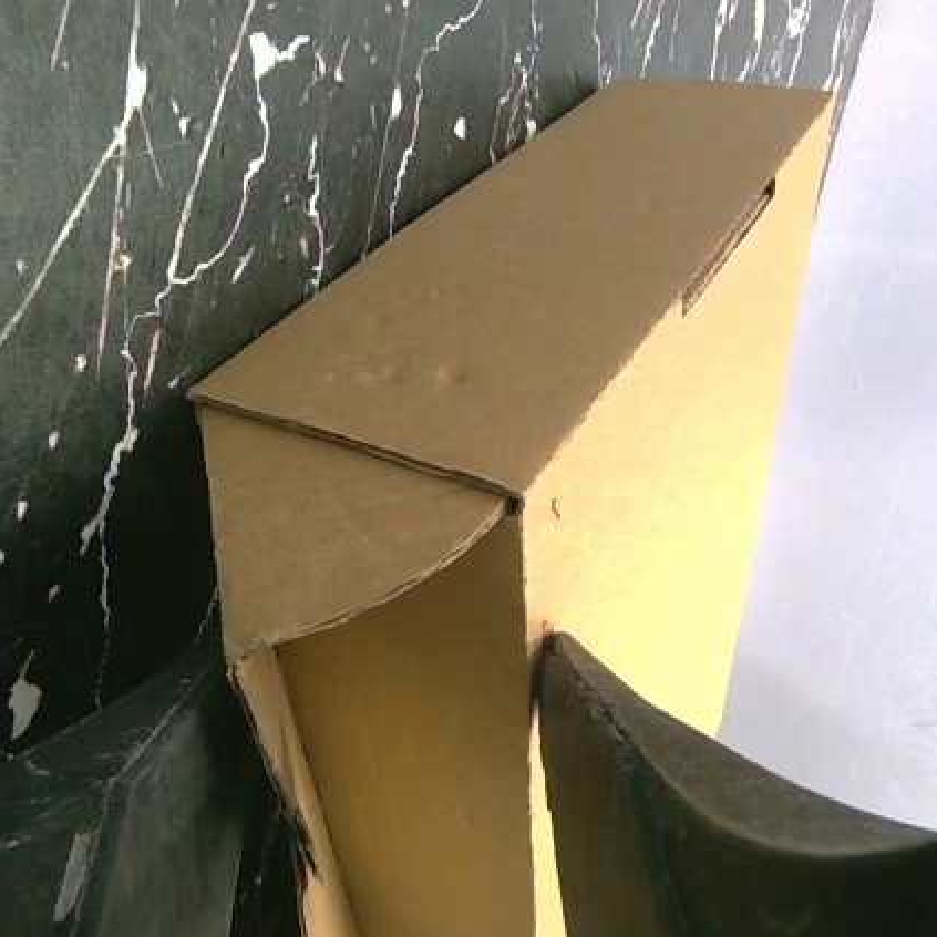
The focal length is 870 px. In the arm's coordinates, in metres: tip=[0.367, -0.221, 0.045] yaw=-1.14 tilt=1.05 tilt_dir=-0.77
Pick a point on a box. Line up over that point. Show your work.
Box: pixel (444, 798)
Spot straight below the gripper: (237, 585)
Gap right in the image ≈ -0.006 m (as if seen from straight overhead; perspective puts the point's pixel right of the landing spot)
Gap up in the image ≈ -0.023 m
Image right, in the arm's axes = (cos(yaw), sin(yaw)) = (cos(-1.14), sin(-1.14)) = (0.418, -0.909)
Image up, in the arm's axes = (-sin(yaw), cos(yaw)) = (0.909, 0.418)
Move = gap right · image right + gap up · image up = -0.006 · (0.418, -0.909) + (-0.023) · (0.909, 0.418) = (-0.023, -0.004) m
New position = tip + move = (0.367, -0.221) + (-0.023, -0.004) = (0.344, -0.225) m
Length of the move = √((-0.023)² + (-0.004)²) = 0.023 m
Lined up before the move (within 0.02 m)? 0.023 ≥ 0.02, so no
